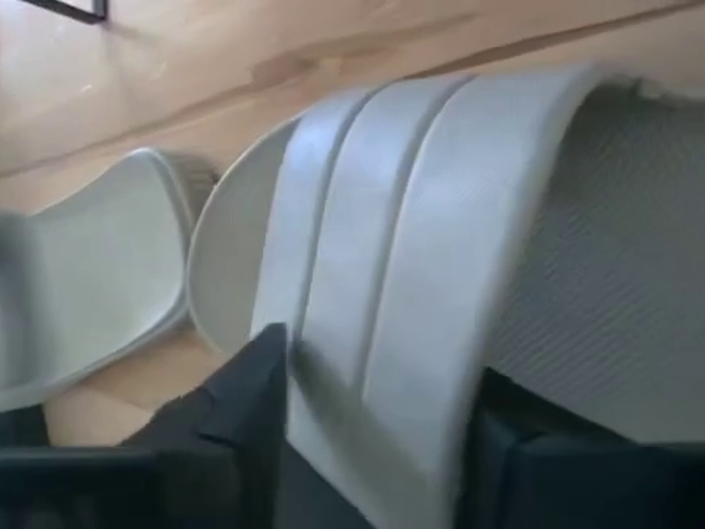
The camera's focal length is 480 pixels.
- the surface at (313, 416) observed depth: 9.8 centimeters
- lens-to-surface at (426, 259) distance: 8.2 centimeters
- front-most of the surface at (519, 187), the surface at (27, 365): the surface at (519, 187)
